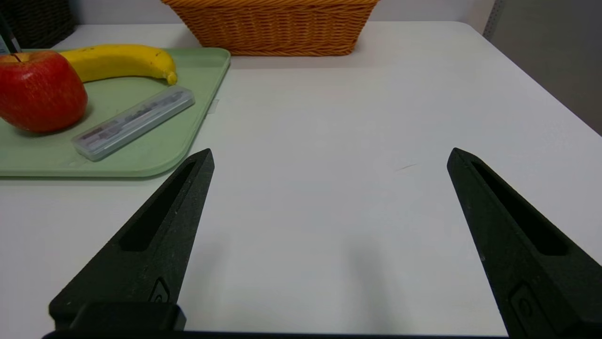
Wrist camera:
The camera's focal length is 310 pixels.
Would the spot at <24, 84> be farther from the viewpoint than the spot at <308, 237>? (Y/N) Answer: Y
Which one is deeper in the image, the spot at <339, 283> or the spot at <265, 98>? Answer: spot at <265, 98>
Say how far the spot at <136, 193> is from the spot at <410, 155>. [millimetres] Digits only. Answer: 239
